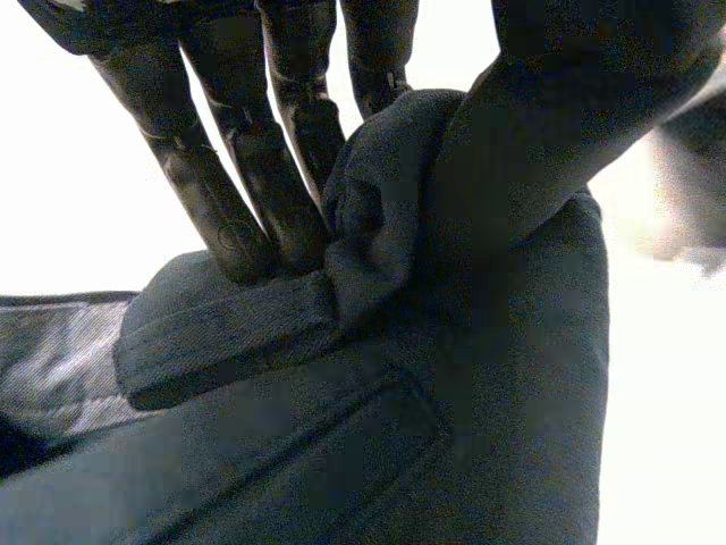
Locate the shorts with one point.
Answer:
(454, 432)

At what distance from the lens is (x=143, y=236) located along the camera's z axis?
0.594 meters

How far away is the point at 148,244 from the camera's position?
59.4cm
